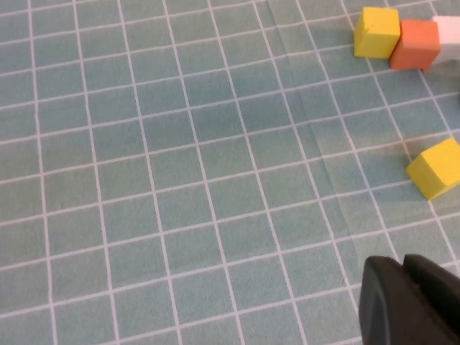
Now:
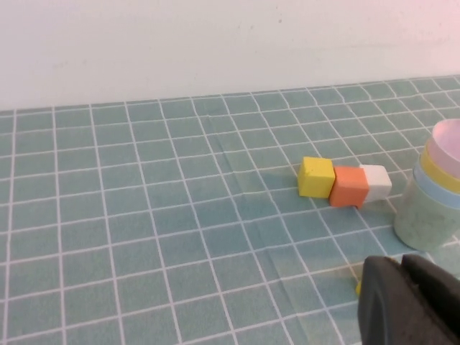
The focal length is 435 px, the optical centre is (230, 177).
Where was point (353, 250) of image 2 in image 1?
[411, 123]
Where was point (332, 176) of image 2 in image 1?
[397, 33]
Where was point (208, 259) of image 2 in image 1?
[244, 134]
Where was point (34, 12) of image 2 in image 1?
out of view
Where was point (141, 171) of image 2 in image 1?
[170, 27]
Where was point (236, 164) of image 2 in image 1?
[280, 15]
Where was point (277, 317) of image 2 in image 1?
[315, 197]
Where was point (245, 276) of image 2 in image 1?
[283, 153]
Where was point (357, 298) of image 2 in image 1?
[406, 179]
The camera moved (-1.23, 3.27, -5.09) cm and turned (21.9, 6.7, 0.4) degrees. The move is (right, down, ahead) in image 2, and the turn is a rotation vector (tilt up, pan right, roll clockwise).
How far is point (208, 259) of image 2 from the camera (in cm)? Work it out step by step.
In image 1: (244, 134)
Lens distortion: small
With the camera's turn undone = (244, 134) rotated by (-21.9, -6.7, -0.4) degrees = (192, 304)
Disparity in y = 304 − 259 = 45 px
Pixels from centre = 304 − 177 = 127 px
Depth = (focal length × move down − pixels from centre × move ahead) ÷ disparity = (435 × 3.27 − 127 × (-5.09)) ÷ 45 = (1422.45 − (-646.43)) ÷ 45 = 2068.88 ÷ 45 = 46.0 cm
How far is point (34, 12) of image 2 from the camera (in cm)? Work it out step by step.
In image 1: out of view, so can't triangulate
Estimated depth ≈ 52.5 cm
